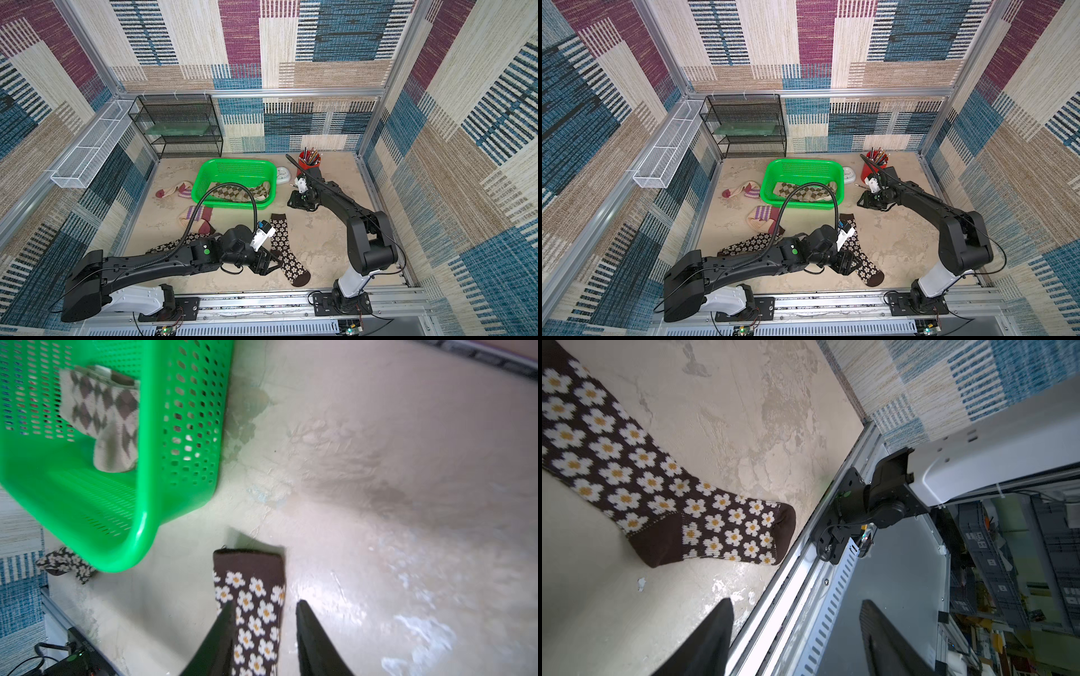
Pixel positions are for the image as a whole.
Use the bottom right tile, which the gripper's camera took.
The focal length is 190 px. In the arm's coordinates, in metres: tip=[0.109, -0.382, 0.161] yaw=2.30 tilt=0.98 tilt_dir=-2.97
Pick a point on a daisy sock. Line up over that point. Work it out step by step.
Daisy sock: at (629, 456)
Going straight down, the gripper lands at: (720, 587)
Offset right in the picture ≈ -0.098 m
Offset up in the picture ≈ 0.113 m
Picture right, in the arm's axes = (cos(yaw), sin(yaw)) = (cos(2.30), sin(2.30)) = (-0.666, 0.746)
Picture up, in the arm's axes = (-sin(yaw), cos(yaw)) = (-0.746, -0.666)
Move = offset right × picture right + offset up × picture up = -0.098 × (-0.666, 0.746) + 0.113 × (-0.746, -0.666) = (-0.019, -0.148) m
Target = tip + move = (0.109, -0.382) + (-0.019, -0.148) = (0.090, -0.530) m
Distance to move = √((-0.019)² + (-0.148)²) = 0.149 m
Lined up already (within 0.02 m)? 0.149 ≥ 0.02, so no
